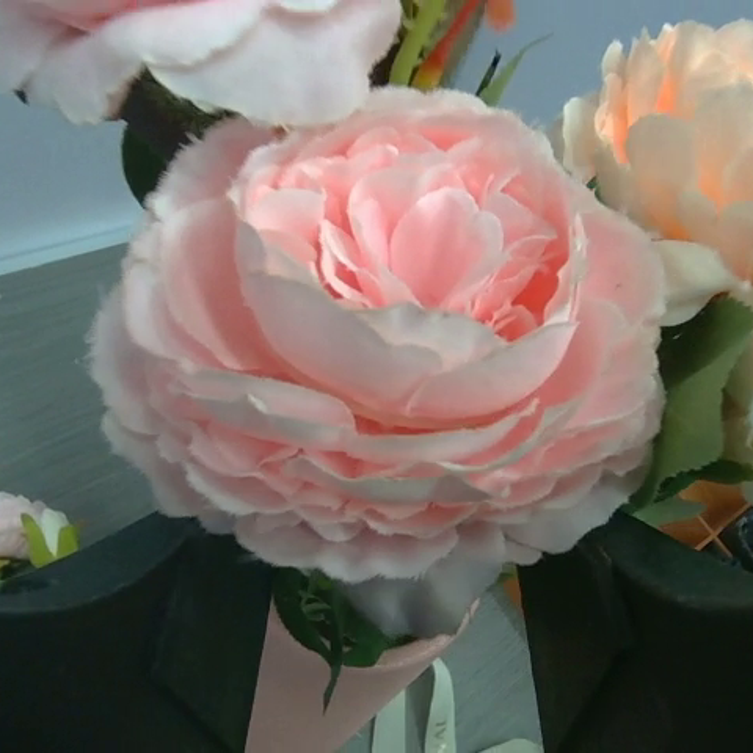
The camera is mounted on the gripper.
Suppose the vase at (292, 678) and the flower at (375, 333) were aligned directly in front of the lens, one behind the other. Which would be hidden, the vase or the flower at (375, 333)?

The vase

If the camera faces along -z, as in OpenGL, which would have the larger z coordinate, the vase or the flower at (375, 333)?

The flower

